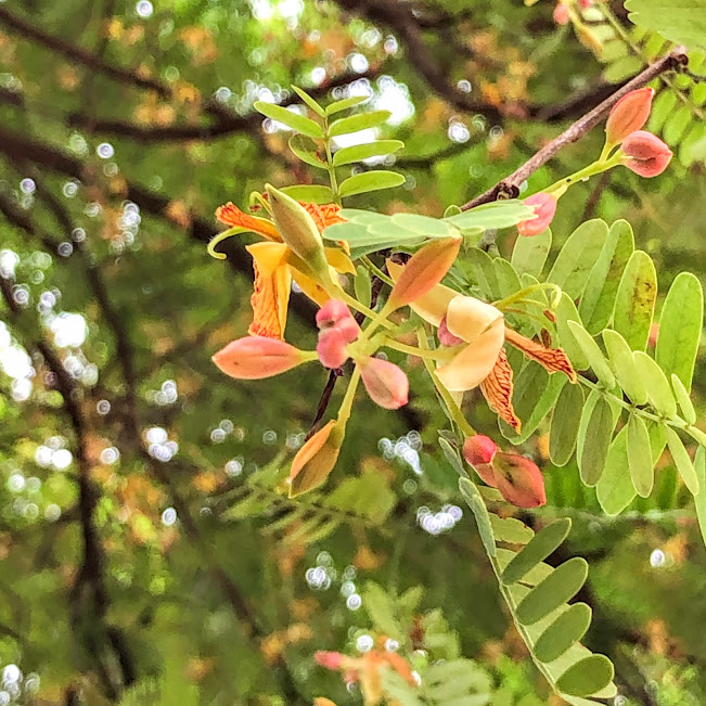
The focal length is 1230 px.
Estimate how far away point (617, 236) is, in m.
0.17
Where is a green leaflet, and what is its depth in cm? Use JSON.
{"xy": [606, 278], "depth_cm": 17.8}
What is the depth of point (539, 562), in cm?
17.6
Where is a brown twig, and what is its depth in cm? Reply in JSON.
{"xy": [578, 129], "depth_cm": 18.3}
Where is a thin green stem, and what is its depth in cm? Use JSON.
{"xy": [444, 390], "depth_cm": 16.4}
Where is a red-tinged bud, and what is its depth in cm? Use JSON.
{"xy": [258, 358], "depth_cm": 16.2}
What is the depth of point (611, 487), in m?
0.18
